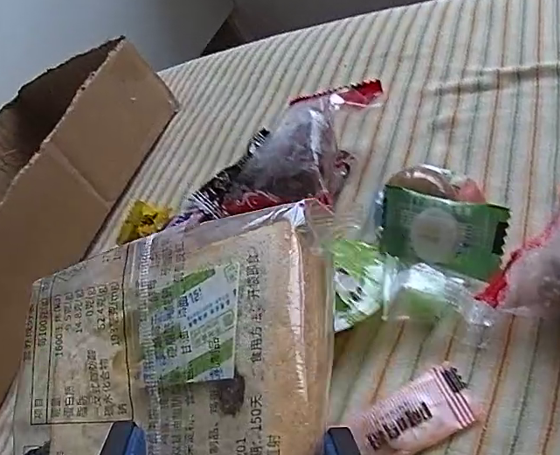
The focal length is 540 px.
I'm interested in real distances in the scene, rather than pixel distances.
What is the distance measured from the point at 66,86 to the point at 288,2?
20.61 inches

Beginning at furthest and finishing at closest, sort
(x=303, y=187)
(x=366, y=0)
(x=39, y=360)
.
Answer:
1. (x=366, y=0)
2. (x=303, y=187)
3. (x=39, y=360)

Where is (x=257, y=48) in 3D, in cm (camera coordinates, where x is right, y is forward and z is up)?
(-1.4, 36.5, 12.6)

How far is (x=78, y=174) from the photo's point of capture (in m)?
0.289

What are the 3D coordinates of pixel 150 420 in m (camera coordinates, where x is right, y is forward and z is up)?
(-0.030, 0.116, -0.044)

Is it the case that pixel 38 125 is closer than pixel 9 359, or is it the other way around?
pixel 9 359

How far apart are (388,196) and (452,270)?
36 mm

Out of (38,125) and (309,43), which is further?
(38,125)

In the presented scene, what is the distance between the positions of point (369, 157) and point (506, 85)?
0.073 m

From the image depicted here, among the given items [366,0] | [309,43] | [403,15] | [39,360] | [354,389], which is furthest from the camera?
[366,0]

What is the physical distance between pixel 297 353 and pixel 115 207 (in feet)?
0.769

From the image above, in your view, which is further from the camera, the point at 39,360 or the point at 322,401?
the point at 39,360

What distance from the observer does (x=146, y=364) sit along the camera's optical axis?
0.405 ft

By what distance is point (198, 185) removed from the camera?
29.0 cm

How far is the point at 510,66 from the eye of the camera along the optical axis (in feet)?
0.762

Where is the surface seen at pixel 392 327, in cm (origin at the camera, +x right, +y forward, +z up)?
(3.8, 17.4, -3.2)

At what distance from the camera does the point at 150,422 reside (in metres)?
0.115

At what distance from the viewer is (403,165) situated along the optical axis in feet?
0.733

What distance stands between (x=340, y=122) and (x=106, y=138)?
5.44 inches

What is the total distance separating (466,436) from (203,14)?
2.575ft

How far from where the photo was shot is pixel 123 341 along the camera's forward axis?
129 mm

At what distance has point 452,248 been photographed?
0.173 meters

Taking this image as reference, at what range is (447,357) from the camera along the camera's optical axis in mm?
157
